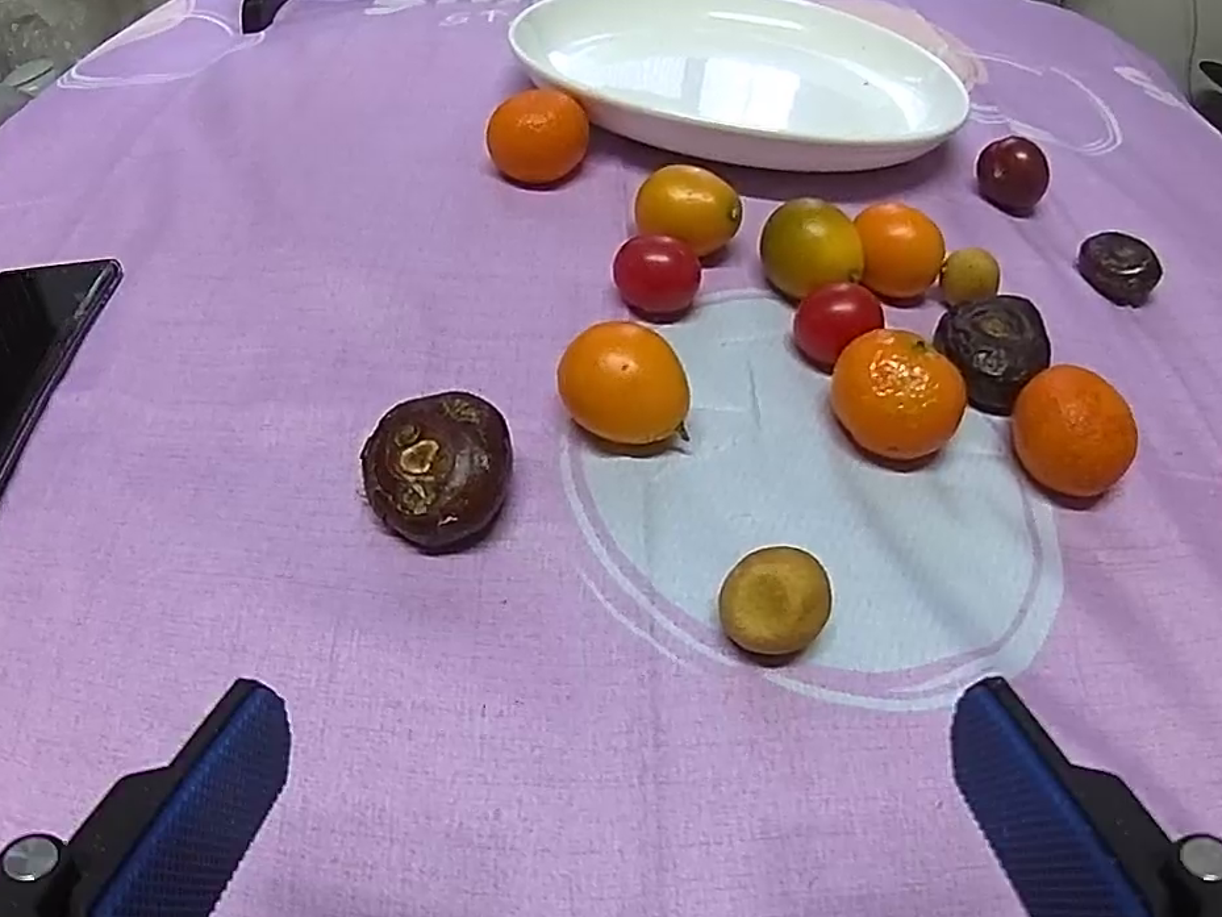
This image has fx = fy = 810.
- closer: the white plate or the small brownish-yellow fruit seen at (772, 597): the small brownish-yellow fruit
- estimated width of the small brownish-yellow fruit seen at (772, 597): 27 mm
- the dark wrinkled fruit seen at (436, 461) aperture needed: 41 mm
